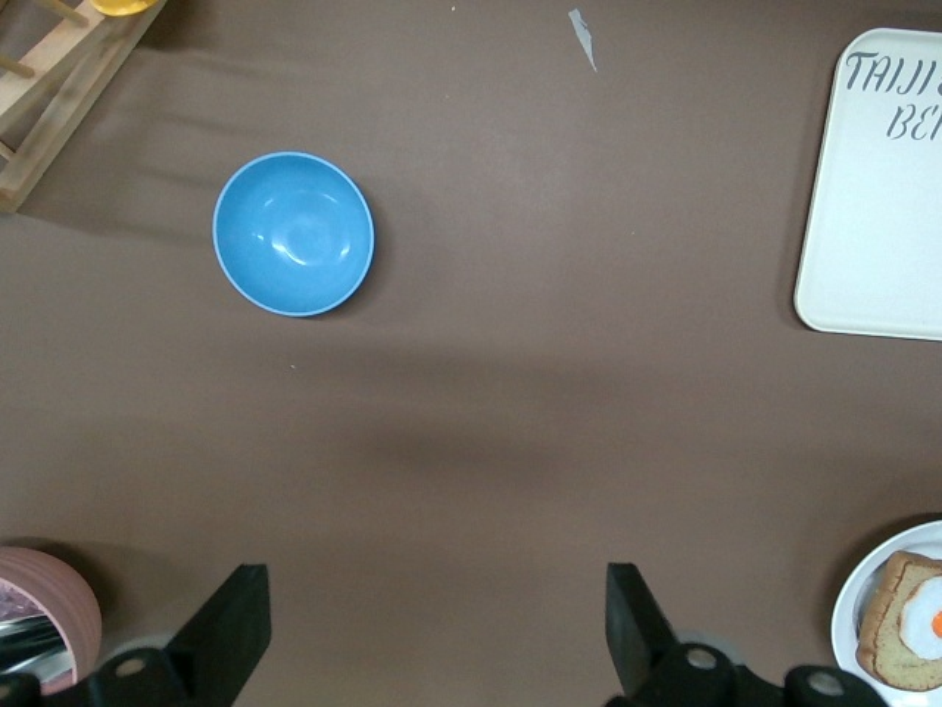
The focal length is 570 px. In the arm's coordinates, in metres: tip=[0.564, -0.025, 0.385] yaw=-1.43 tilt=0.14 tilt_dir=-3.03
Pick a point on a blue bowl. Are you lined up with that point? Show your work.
Blue bowl: at (292, 221)
Where the gripper would land: (466, 333)
Gap right in the image ~ -0.153 m
Gap up in the image ~ 0.106 m
Image right, in the arm's axes = (cos(yaw), sin(yaw)) = (cos(-1.43), sin(-1.43)) = (0.140, -0.990)
Image up, in the arm's axes = (-sin(yaw), cos(yaw)) = (0.990, 0.140)
Move = gap right * image right + gap up * image up = -0.153 * (0.140, -0.990) + 0.106 * (0.990, 0.140) = (0.084, 0.166) m
Target = tip + move = (0.564, -0.025) + (0.084, 0.166) = (0.648, 0.141) m
Length of the move = sqrt(0.084**2 + 0.166**2) = 0.186 m
Lined up (within 0.02 m)? 0.186 >= 0.02, so no
